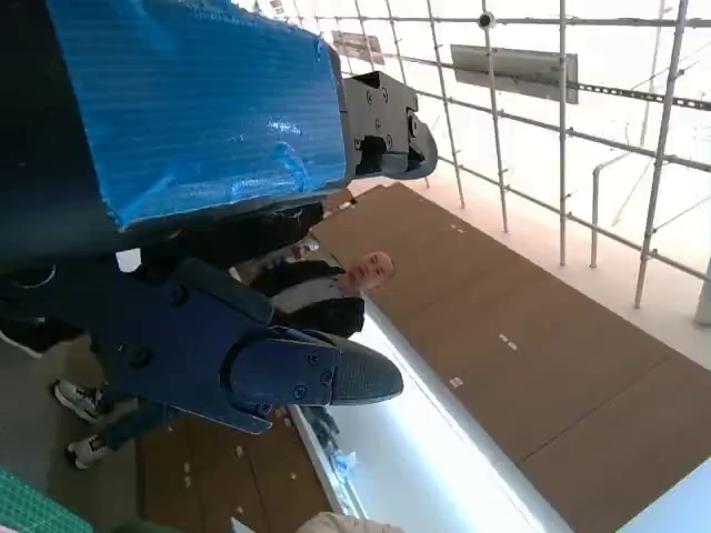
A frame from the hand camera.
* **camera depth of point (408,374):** 7.8 ft
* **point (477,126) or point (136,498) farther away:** point (477,126)
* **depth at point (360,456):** 7.2 ft
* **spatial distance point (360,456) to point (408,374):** 1.6 ft
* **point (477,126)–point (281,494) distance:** 10.6 ft
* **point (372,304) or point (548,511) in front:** point (548,511)
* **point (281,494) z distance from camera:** 6.2 ft
